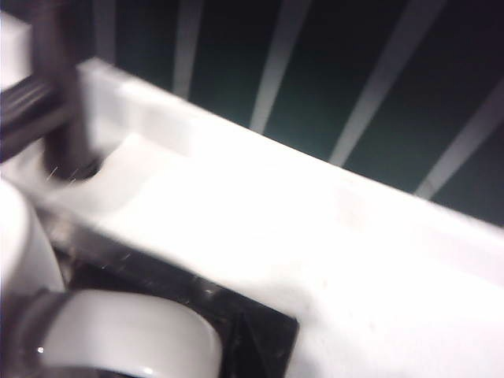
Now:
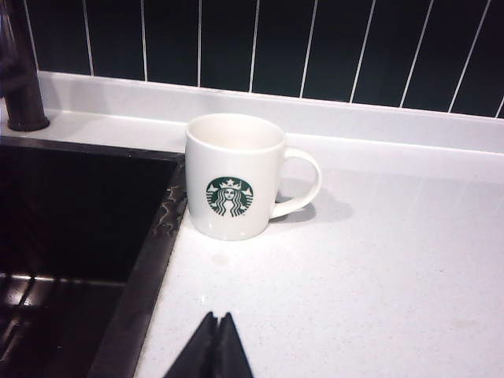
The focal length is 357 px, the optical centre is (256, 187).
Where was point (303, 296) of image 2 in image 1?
out of view
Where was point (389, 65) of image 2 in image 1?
out of view
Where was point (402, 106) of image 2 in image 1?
out of view
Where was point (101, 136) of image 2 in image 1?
[161, 223]
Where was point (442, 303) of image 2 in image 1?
out of view
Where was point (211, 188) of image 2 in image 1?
out of view
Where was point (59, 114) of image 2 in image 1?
[121, 144]
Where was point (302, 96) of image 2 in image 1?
out of view
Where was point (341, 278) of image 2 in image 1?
out of view
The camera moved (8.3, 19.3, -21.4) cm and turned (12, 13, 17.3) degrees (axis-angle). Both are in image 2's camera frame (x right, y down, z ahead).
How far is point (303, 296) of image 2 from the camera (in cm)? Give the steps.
Same point in image 1: out of view, so can't triangulate
Depth by eye ≈ 27.3 cm
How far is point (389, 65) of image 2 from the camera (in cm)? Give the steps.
Same point in image 1: out of view, so can't triangulate
Depth by eye ≈ 52.7 cm
